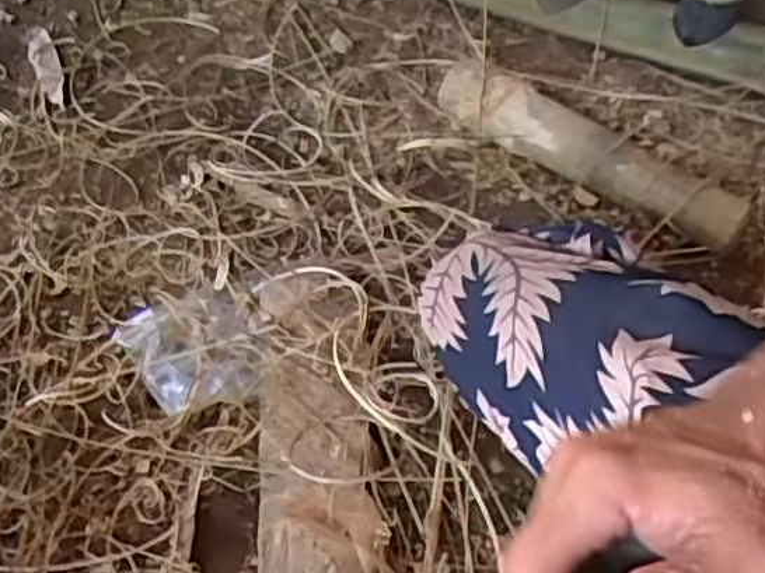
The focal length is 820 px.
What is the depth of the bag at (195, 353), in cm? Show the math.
Opposite edges: (122, 347), (249, 311)
True span ≈ 13.0 cm
Span in the image = √((249 − 122)² + (347 − 311)²) = 132 px
Depth = focal length × true span / span in the image = 820 × 13.0 / 132 = 80.8 cm
